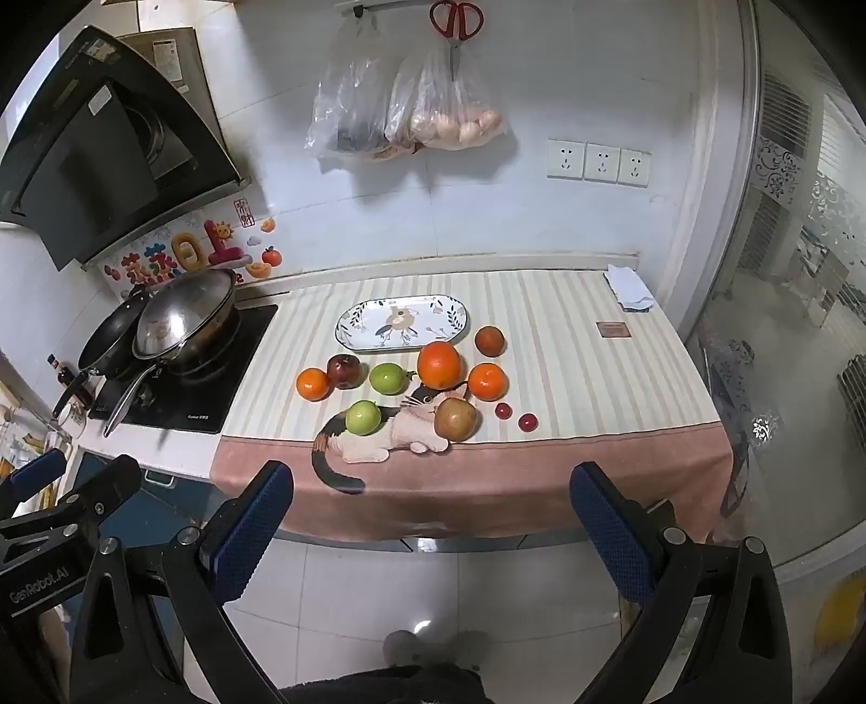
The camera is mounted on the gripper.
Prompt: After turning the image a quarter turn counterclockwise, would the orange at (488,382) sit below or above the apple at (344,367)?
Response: above

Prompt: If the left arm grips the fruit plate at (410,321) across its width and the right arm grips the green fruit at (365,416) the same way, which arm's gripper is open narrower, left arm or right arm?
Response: right arm

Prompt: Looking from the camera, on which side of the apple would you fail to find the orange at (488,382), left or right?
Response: left

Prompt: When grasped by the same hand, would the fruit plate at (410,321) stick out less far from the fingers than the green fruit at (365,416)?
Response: no

